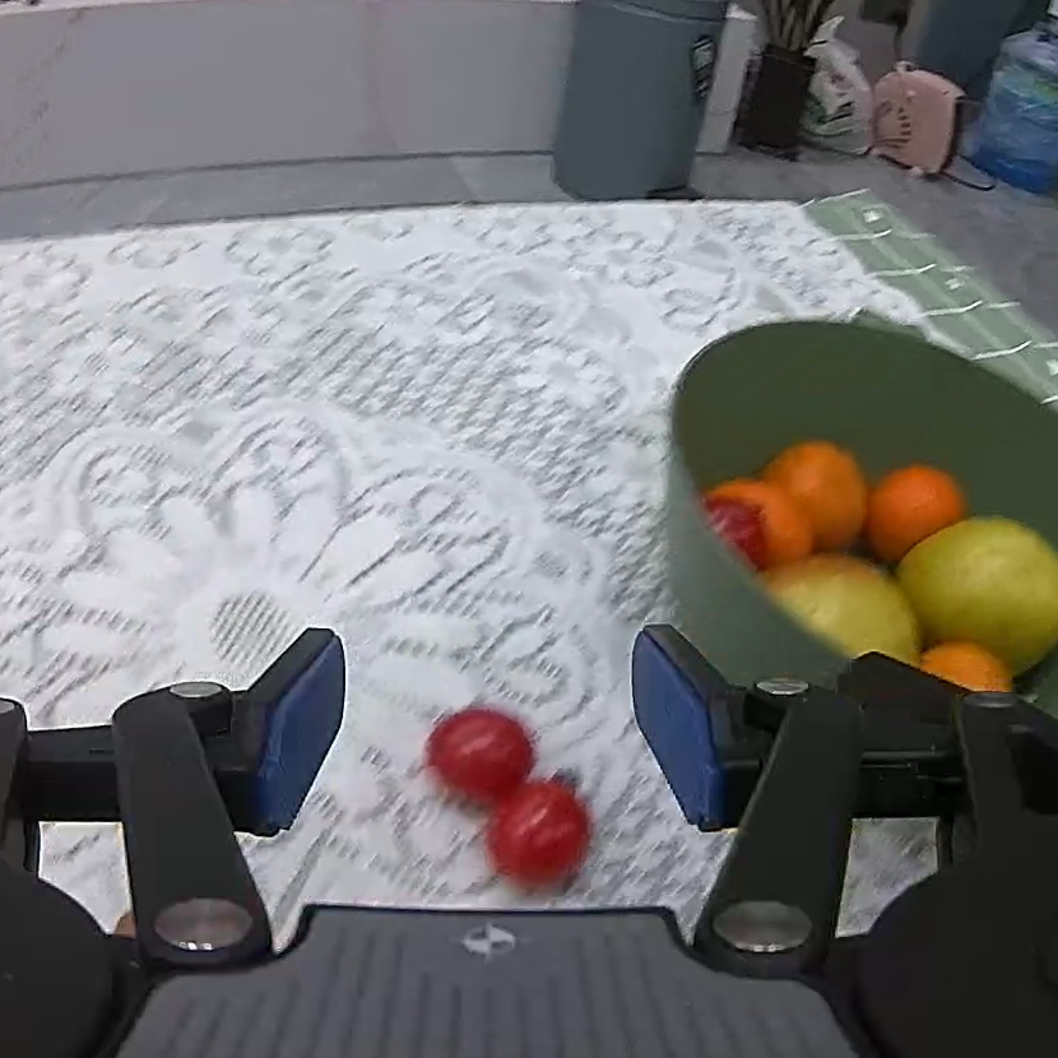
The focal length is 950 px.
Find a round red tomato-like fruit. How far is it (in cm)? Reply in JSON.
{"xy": [478, 752], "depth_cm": 26.0}
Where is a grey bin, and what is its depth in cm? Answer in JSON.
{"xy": [648, 33], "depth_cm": 141.1}
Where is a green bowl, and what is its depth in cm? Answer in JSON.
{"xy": [889, 395], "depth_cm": 37.3}
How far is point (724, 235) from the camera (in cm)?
60.3
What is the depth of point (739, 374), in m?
0.35
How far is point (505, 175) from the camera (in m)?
1.64
